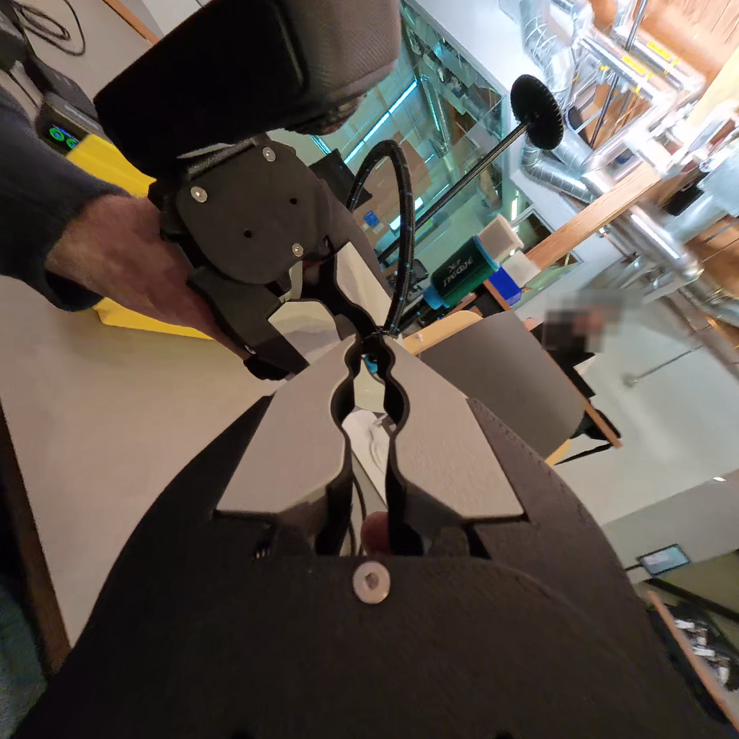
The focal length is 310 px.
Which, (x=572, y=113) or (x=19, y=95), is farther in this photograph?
(x=572, y=113)

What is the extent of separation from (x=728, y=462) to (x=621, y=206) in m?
3.434

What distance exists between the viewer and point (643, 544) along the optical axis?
4386mm

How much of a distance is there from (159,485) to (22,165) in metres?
0.246

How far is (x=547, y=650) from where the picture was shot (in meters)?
0.043

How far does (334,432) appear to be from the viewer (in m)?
0.083

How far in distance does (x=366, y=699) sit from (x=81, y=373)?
14.55 inches

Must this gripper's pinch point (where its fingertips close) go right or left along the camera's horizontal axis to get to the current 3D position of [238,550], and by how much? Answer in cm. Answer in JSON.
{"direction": "left", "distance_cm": 2.5}

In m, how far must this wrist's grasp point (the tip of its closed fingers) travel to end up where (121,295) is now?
0.131

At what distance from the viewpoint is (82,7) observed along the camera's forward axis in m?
0.885

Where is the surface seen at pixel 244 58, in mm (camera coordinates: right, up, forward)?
(-28, 70, 70)

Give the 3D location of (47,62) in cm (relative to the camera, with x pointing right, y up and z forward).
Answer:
(-60.1, 57.2, 57.8)

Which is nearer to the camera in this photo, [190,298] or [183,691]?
[183,691]

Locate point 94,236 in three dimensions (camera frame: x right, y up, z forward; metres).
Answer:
(-0.134, 0.065, 0.151)

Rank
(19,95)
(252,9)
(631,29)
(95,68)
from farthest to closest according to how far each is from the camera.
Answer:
(631,29) → (95,68) → (19,95) → (252,9)

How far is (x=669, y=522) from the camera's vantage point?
4.270m

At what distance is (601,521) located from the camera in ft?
13.278

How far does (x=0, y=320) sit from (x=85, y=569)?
0.727 feet

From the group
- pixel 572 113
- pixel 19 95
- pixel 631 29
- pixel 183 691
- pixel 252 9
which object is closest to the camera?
pixel 183 691

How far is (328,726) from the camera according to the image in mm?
37

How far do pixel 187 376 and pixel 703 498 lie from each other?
20.481 ft

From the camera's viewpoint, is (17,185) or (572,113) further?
(572,113)

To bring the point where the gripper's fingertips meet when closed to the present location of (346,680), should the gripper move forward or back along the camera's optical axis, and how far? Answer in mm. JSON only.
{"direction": "back", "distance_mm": 112}

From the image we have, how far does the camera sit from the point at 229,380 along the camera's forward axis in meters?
0.433

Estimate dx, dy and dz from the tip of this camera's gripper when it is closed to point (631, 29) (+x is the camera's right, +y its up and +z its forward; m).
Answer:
(1.847, 2.387, 2.037)

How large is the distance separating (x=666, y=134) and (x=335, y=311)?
3.456 metres

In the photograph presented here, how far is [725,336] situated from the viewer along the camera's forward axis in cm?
313.2
